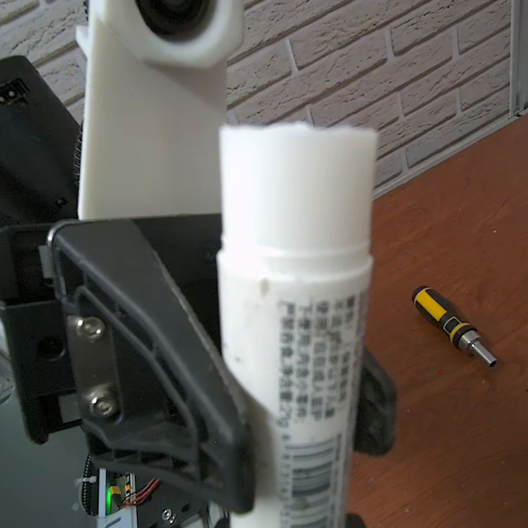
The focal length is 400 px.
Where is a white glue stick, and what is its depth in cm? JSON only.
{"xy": [297, 334], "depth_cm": 5.8}
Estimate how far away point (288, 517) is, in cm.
6.9
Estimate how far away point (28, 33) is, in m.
0.466
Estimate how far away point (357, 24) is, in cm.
58.9
